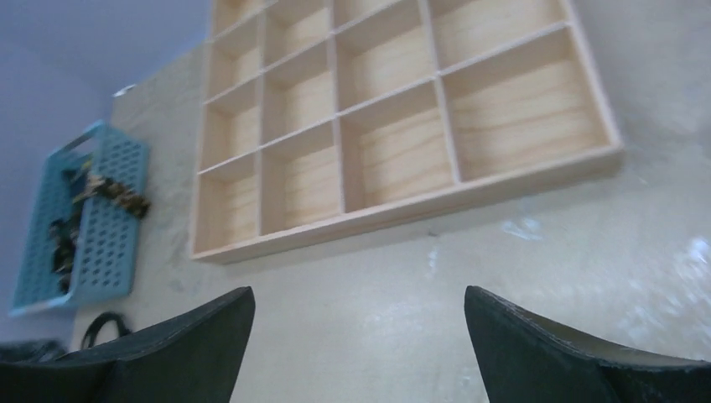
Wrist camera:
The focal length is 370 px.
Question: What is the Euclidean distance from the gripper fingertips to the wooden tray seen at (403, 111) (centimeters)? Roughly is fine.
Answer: 26 cm.

